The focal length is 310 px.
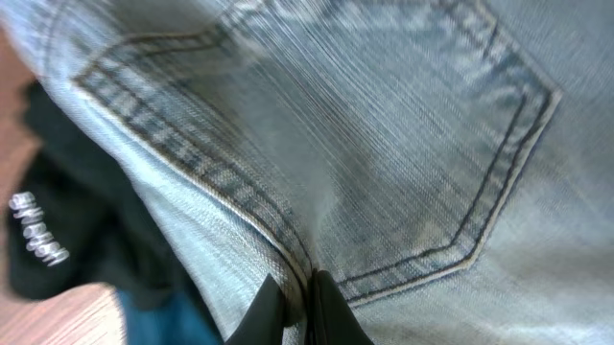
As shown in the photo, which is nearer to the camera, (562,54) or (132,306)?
(562,54)

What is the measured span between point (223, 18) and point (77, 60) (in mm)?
78

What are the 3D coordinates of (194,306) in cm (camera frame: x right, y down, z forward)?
(-6.1, 7.5, 17.2)

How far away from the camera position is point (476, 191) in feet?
0.56

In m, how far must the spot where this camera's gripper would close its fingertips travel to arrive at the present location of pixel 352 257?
0.08

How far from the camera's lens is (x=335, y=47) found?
17.1 cm

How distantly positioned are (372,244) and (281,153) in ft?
0.23

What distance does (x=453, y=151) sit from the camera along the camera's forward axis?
0.17m

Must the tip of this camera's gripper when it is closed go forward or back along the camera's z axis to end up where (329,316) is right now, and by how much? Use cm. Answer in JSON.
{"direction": "back", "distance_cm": 3.1}

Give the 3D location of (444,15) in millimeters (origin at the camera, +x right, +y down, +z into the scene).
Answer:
(74, -82, 162)

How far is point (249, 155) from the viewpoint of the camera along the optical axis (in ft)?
0.55

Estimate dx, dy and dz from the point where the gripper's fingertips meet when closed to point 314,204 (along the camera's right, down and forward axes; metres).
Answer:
(0.006, -0.017, 0.076)

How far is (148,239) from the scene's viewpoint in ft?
0.55

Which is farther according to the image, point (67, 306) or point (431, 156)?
point (67, 306)

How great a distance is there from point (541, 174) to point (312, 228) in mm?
127

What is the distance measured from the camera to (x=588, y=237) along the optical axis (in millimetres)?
161

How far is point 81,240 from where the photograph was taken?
163 millimetres

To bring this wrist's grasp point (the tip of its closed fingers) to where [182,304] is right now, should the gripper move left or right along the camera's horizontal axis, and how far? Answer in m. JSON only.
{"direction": "left", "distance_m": 0.068}

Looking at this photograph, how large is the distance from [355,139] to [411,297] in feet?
0.30

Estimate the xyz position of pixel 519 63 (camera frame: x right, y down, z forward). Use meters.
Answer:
(0.113, -0.057, 0.162)

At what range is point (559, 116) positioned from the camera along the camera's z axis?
6.33 inches

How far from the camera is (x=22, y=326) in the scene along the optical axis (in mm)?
206

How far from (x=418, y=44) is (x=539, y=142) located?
3.26 inches

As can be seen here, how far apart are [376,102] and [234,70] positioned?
0.271 feet
